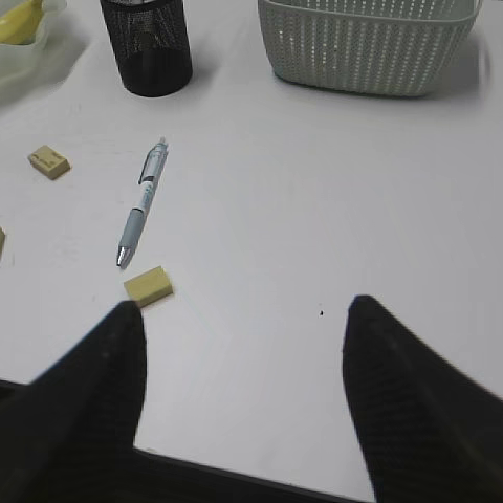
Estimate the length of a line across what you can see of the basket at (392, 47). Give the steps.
Real size ≈ 16.7 cm
Edges: (266, 48), (456, 48)
Size in the image = 456 − 266 = 190 px
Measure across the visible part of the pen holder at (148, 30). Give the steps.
Real size ≈ 7.0 cm
Edges: (113, 50), (187, 39)
Size in the image = √((187 − 113)² + (50 − 39)²) = 75 px
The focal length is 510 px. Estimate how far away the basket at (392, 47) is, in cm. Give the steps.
Depth = focal length × real size / size in the image = 510 × 16.7 / 190 = 44.8 cm
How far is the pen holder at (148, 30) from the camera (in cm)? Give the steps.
Depth = focal length × real size / size in the image = 510 × 7.0 / 75 = 47.6 cm
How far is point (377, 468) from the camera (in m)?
0.10
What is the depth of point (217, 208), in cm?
41.8
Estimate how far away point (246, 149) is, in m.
0.46
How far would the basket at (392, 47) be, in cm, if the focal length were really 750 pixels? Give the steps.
Depth = focal length × real size / size in the image = 750 × 16.7 / 190 = 65.9 cm
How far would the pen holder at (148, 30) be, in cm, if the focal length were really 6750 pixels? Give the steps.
Depth = focal length × real size / size in the image = 6750 × 7.0 / 75 = 630.0 cm
